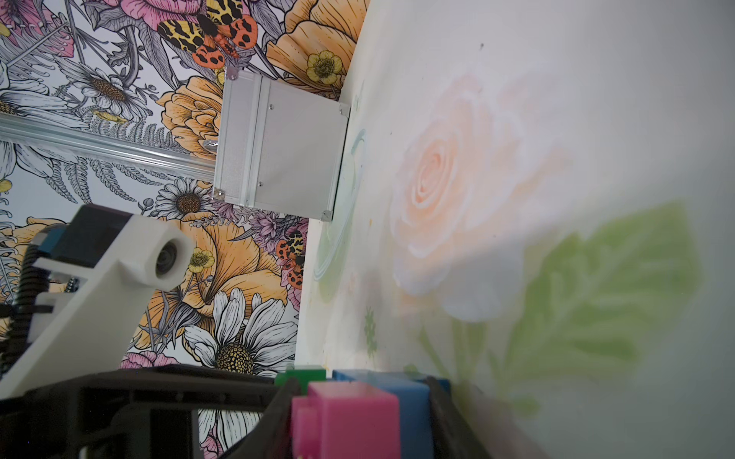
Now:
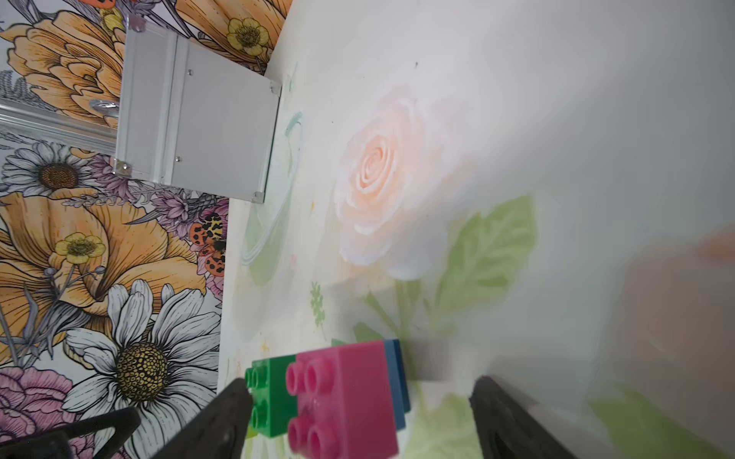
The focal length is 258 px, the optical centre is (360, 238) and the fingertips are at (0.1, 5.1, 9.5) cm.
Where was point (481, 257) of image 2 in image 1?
[581, 304]
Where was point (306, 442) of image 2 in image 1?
out of view
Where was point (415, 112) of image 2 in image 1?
[480, 104]
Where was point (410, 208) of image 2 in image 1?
[472, 225]
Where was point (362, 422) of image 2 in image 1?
out of view
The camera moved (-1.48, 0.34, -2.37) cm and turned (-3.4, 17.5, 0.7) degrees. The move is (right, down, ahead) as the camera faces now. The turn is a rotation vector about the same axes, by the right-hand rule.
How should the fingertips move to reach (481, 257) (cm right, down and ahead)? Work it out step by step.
Same point in image 1: (581, 304)
Lens distortion: small, but non-square pixels can throw off triangulation
Estimated depth: about 10.6 cm
Right of the camera = (x - centre x) * depth / focal length = (481 - 360) * 10.6 / 258 = 5.0 cm
Down from the camera = (y - centre y) * depth / focal length = (257 - 238) * 10.6 / 258 = 0.8 cm
From the fingertips = (right, down, depth) - fingertips = (5.0, 0.8, 10.6) - (0.1, 5.1, 9.5) = (4.9, -4.3, 1.1) cm
Between the fingers? no
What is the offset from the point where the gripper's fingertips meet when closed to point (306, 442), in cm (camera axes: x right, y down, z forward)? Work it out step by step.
Same point in image 1: out of view, so can't triangulate
Estimated depth: about 9.5 cm
Right of the camera: about -2.0 cm
Down from the camera: about 7.0 cm
From the fingertips = (right, down, depth) - fingertips = (-2.0, 7.0, 9.5) - (0.1, 5.1, 9.5) = (-2.1, 1.9, 0.0) cm
Between the fingers? maybe
